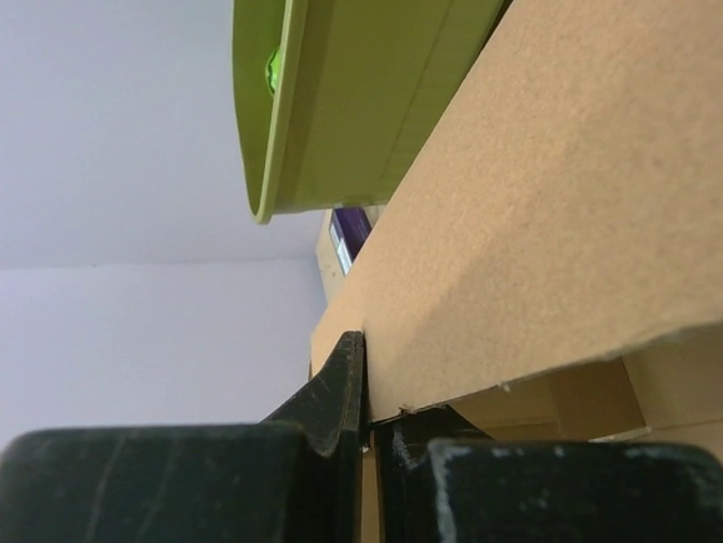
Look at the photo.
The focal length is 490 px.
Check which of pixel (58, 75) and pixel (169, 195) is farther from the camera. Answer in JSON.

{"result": "pixel (169, 195)"}

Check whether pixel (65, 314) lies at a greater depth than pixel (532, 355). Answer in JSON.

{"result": true}

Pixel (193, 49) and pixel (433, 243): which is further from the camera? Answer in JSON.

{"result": "pixel (193, 49)"}

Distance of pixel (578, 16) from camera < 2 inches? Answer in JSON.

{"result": false}

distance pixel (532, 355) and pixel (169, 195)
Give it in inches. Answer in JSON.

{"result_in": 30.2}

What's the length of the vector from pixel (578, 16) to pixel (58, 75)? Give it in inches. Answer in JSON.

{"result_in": 25.3}

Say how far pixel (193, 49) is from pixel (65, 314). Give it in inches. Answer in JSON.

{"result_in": 18.9}

